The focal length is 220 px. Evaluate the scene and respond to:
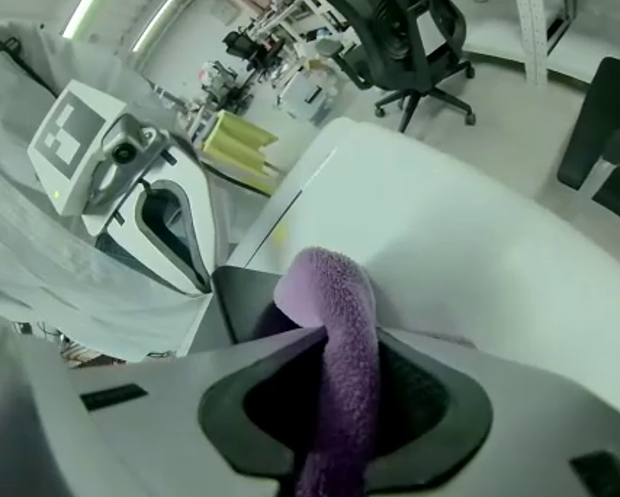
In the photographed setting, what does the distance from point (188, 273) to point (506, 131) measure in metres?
1.238

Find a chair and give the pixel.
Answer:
[616,125]

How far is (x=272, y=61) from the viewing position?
2.868 metres

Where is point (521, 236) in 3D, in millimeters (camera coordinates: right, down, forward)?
(129, -4, 97)

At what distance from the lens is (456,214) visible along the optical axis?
0.132m

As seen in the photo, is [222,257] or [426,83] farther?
[426,83]

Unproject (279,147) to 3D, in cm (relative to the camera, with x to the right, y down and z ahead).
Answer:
(-32.7, -98.7, 204.6)

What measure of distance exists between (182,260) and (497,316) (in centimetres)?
21.8

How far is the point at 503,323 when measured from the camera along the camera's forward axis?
0.323ft

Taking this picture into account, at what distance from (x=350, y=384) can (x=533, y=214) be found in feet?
0.469

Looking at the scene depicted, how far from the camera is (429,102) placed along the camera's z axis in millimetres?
989

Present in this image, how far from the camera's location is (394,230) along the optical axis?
0.551ft

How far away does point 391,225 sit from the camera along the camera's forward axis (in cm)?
17.1

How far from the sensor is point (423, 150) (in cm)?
16.0

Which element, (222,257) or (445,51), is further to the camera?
(445,51)

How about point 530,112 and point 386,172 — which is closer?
point 386,172

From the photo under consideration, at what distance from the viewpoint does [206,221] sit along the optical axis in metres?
0.161

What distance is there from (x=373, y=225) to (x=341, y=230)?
0.112ft
